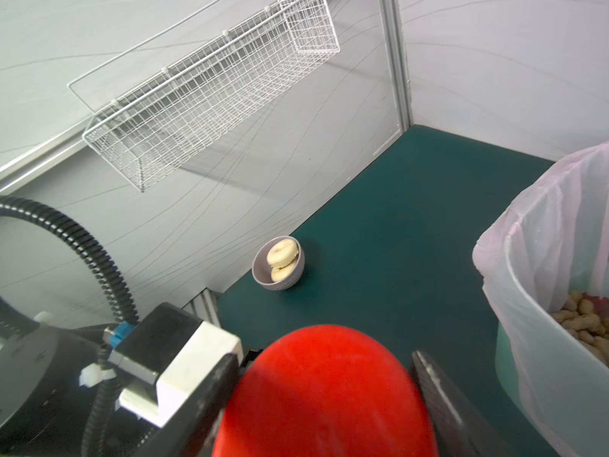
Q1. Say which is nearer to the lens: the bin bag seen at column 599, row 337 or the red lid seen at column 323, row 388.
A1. Of the bin bag seen at column 599, row 337 and the red lid seen at column 323, row 388, nearest the camera position is the red lid.

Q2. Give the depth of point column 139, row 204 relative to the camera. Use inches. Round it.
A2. The distance from the camera to point column 139, row 204 is 21 in.

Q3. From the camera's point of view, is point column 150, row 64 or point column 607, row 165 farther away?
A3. Comparing point column 150, row 64 and point column 607, row 165, the more distant object is point column 150, row 64.

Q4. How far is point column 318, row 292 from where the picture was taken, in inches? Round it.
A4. The camera sees point column 318, row 292 at a depth of 21 in.

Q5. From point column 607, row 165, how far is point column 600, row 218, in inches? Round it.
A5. Point column 607, row 165 and point column 600, row 218 sit about 2 in from each other.

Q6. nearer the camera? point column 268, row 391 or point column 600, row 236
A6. Out of point column 268, row 391 and point column 600, row 236, closest to the camera is point column 268, row 391.

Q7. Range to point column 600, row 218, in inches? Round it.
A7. As far as I can tell, point column 600, row 218 is 9 in from the camera.

